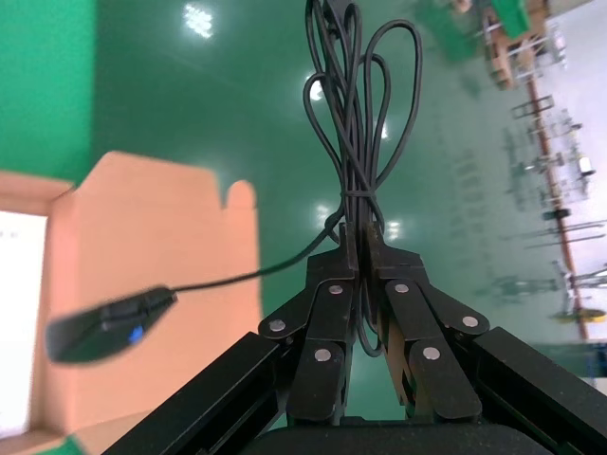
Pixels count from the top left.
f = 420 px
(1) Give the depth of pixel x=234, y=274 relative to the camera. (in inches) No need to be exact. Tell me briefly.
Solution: From where the picture was taken, pixel x=234, y=274 is about 22 in away.
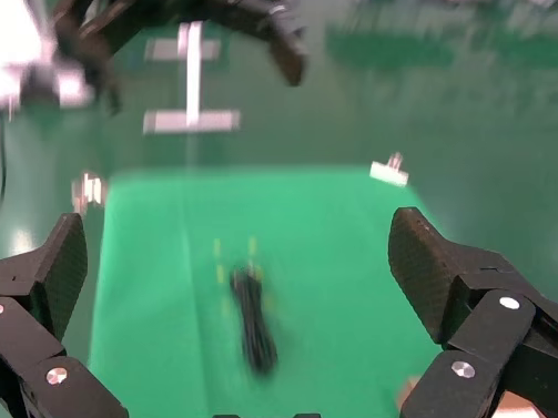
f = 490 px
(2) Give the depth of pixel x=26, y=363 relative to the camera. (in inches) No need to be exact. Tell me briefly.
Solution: From where the picture was taken, pixel x=26, y=363 is about 3 in away.
